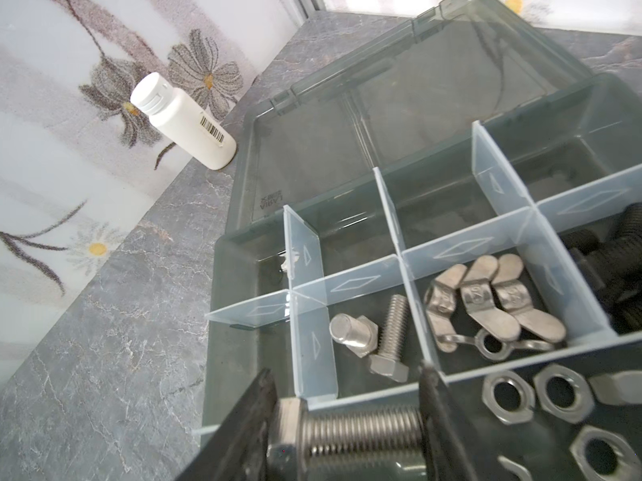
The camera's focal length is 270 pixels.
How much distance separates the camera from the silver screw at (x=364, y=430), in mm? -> Looks like 88 mm.
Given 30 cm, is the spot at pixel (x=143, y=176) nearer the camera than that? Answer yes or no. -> No.
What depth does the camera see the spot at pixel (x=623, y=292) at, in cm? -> Somewhere near 13.1 cm.
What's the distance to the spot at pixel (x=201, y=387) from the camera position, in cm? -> Looks like 25.6 cm.
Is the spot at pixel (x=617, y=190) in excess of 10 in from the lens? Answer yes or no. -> No.
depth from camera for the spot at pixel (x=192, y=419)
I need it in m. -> It's about 0.248 m away.
